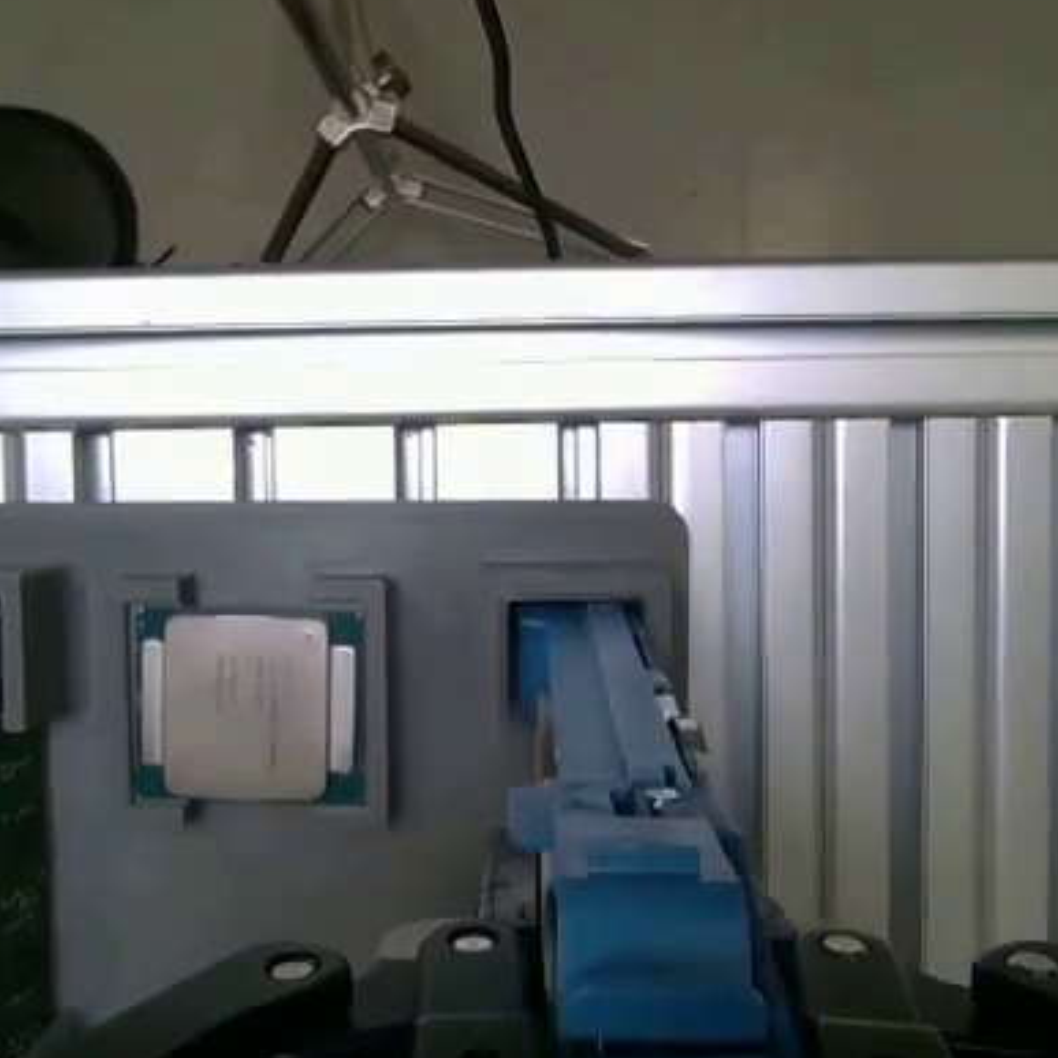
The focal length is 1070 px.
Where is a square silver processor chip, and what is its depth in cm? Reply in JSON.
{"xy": [244, 676], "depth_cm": 24.0}
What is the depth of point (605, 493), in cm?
26.1
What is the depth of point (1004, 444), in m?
0.260
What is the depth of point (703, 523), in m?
0.261
